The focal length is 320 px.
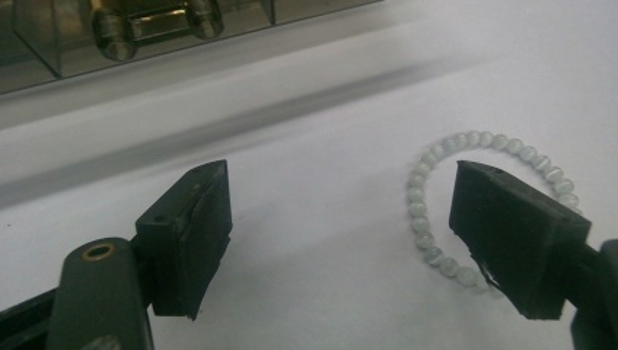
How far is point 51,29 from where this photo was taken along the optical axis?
0.086 metres

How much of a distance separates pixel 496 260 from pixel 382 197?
48 mm

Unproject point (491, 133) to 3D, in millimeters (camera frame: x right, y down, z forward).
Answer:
(76, -17, 131)

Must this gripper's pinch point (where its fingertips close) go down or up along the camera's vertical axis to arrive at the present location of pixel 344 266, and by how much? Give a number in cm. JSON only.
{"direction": "down", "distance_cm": 2.9}

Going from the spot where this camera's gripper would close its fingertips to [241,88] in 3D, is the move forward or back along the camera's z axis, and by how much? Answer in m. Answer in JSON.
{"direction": "forward", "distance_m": 0.030}

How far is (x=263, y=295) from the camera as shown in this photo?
0.102 metres

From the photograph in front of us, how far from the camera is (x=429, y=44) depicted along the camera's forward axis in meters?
0.158

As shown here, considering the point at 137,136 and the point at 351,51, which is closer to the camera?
the point at 137,136

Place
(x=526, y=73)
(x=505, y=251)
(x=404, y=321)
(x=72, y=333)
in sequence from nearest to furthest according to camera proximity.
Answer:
(x=72, y=333)
(x=505, y=251)
(x=404, y=321)
(x=526, y=73)

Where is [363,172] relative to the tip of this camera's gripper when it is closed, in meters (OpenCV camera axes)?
(0.011, -0.003, 0.012)

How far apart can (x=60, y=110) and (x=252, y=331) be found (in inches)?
4.85

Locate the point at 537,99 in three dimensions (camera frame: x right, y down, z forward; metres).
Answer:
(0.104, -0.034, 0.143)

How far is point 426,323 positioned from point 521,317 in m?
0.031

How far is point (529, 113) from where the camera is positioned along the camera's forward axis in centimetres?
13.9

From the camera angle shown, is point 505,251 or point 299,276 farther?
point 299,276

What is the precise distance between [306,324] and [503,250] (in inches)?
2.37

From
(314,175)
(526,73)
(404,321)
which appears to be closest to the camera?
(404,321)

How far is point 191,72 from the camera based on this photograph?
0.146 meters

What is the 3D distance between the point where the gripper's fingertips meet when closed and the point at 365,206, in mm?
16

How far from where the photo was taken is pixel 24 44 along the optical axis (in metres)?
0.087

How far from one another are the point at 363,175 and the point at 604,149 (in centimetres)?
10.3

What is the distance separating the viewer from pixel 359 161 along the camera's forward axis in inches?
4.95

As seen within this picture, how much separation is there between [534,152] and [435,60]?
2.39 inches

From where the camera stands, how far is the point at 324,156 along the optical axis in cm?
12.6

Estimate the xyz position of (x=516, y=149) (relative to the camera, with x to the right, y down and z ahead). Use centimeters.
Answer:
(8.5, -1.1, 12.8)

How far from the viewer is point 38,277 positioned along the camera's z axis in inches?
4.08

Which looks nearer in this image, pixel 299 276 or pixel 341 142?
pixel 299 276
